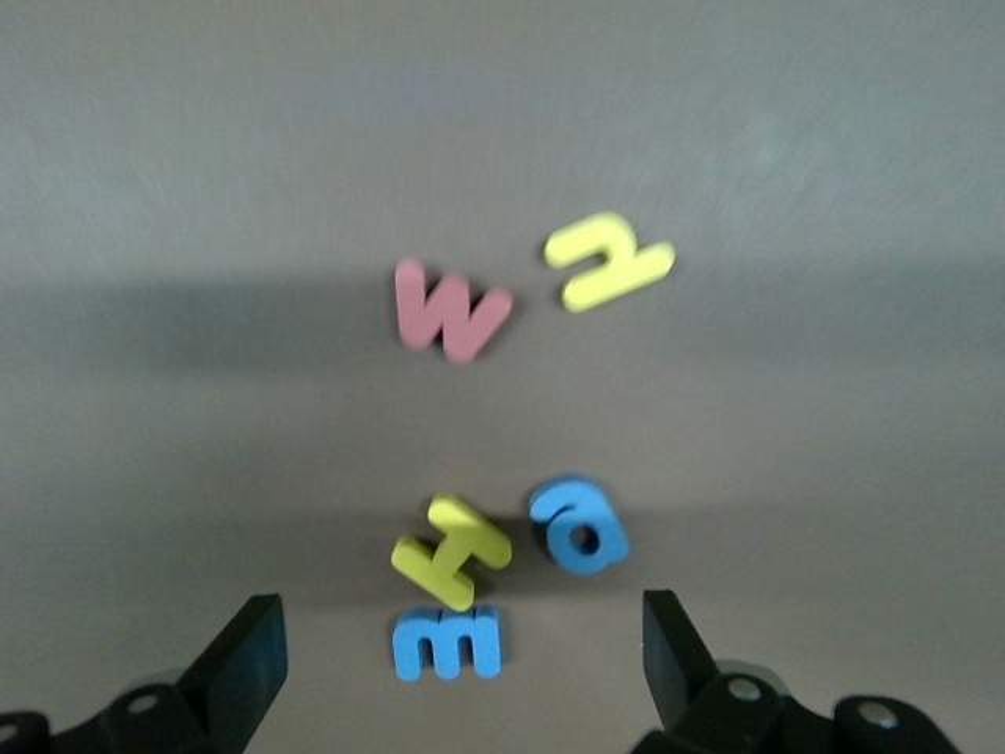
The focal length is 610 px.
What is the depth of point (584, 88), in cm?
17.8
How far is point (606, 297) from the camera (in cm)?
19.0
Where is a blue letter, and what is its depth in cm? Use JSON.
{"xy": [437, 627], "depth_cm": 20.6}
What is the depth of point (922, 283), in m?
0.189
